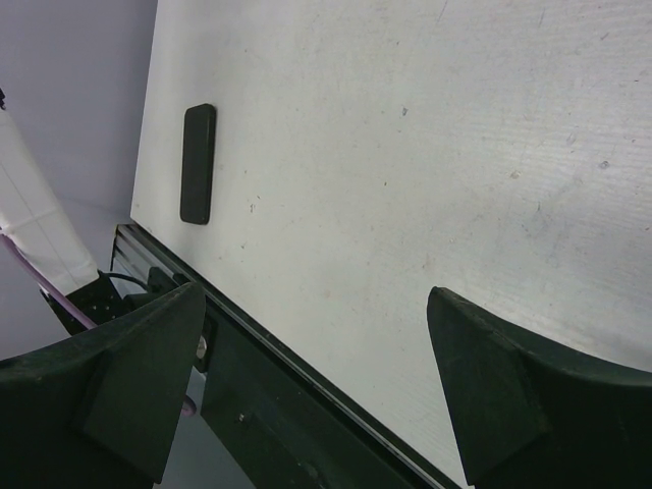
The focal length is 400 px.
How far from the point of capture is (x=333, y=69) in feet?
1.10

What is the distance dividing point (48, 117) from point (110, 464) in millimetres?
695

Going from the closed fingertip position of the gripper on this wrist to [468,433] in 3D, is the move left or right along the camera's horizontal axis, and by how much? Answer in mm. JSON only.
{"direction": "right", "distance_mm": 42}

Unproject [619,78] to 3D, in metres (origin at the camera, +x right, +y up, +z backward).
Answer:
(0.144, 0.080, -0.193)

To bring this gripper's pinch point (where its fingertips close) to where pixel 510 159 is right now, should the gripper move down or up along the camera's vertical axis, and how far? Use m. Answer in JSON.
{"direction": "up", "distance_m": 0.067}

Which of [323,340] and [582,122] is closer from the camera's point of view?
[582,122]

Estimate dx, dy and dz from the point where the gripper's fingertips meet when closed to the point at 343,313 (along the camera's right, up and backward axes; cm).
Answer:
(1.9, -3.8, -17.5)

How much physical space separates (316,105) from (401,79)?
0.298 feet

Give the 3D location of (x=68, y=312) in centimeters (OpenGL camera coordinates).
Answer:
(-26.7, -7.2, -41.6)

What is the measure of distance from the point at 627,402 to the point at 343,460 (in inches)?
12.11

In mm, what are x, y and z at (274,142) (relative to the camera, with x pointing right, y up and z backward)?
(-49, 100, -395)

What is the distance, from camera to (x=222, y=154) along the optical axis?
46.9 cm

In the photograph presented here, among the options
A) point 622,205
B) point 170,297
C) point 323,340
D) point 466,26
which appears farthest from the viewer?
point 323,340

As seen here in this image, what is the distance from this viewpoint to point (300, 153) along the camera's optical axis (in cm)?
36.7

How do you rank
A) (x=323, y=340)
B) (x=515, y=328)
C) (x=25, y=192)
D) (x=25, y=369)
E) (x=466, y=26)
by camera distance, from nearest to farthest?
(x=25, y=369) < (x=515, y=328) < (x=466, y=26) < (x=323, y=340) < (x=25, y=192)

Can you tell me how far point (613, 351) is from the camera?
193 mm

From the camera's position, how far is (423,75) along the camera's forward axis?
0.27 meters

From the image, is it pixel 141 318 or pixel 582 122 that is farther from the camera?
pixel 582 122

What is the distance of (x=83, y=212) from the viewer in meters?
0.69

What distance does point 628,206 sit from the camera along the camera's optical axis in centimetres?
19.0

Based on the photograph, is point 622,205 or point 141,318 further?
point 622,205

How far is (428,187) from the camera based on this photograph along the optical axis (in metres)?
0.27

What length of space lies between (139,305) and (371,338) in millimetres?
313

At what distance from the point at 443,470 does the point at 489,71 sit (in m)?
0.25

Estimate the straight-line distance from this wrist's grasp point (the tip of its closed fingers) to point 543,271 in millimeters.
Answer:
140

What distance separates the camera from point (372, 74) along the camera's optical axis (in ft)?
1.01

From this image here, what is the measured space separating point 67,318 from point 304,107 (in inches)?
13.08
